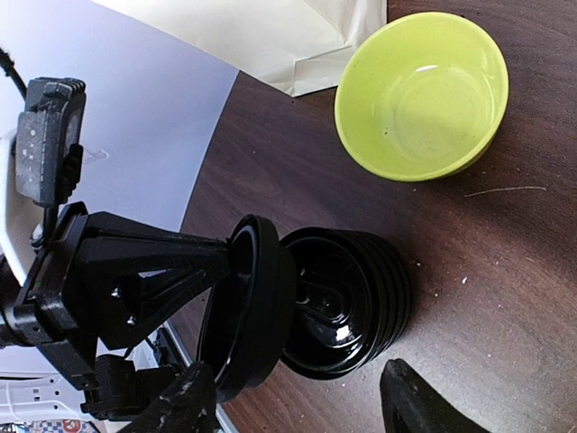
> Along the viewing direction, how far away is pixel column 406, row 23 (mm)?
Roughly 165 mm.
> Let me know the depth of pixel column 463, row 68. (Unit: mm)
Looks like 167 mm.
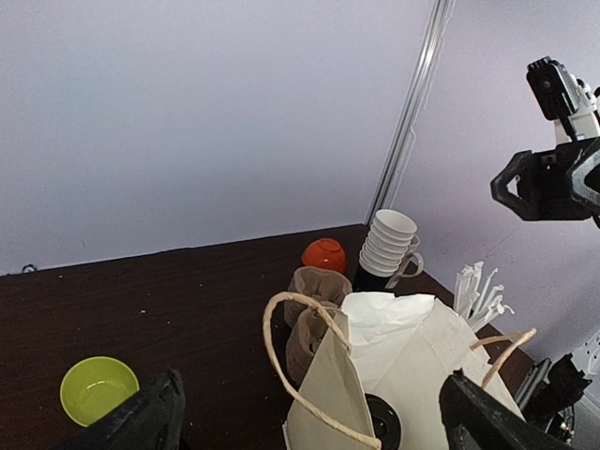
> Along the viewing direction, how far away is pixel column 195, row 337 (mm)?
Roughly 502 mm.
> Let me know the depth of pixel column 547, row 383. (Unit: mm)
Looks like 535 mm.
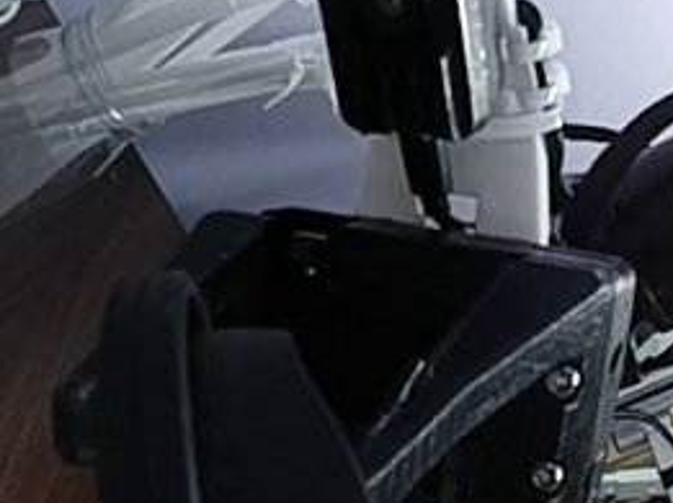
> Along the viewing direction, how far away is pixel column 248, row 70 (mm)?
Roughly 335 mm.
> Let me know the depth of pixel column 230, row 19. (Unit: mm)
Looks like 329 mm.
